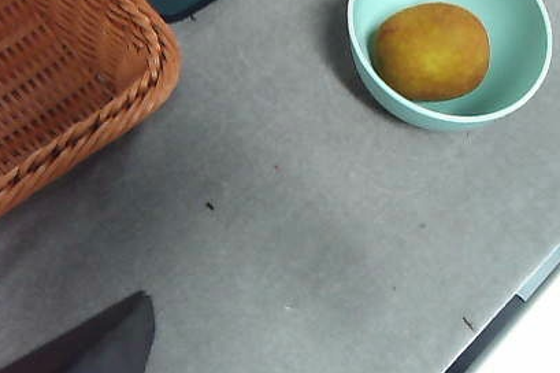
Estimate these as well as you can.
Would a gripper nudging the brownish-orange fruit straight to the image's closest side edge push it left or right?
A: right
B: left
A
If the brownish-orange fruit gets towed away from the middle of the image, which side goes first, right or left?
A: right
B: left
A
